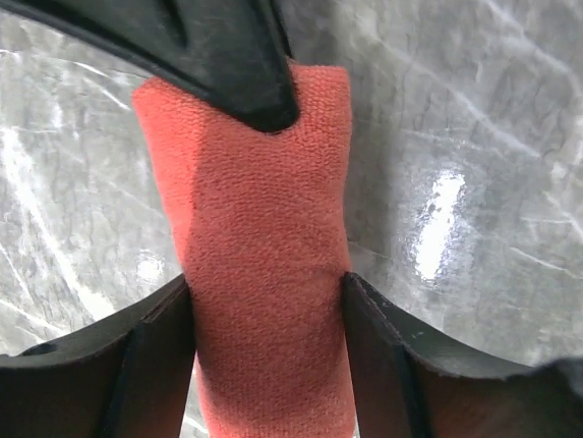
What is the distance that the fingertips are from the rust-orange towel at [253, 199], in cm? Answer in JSON.
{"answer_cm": 4.1}
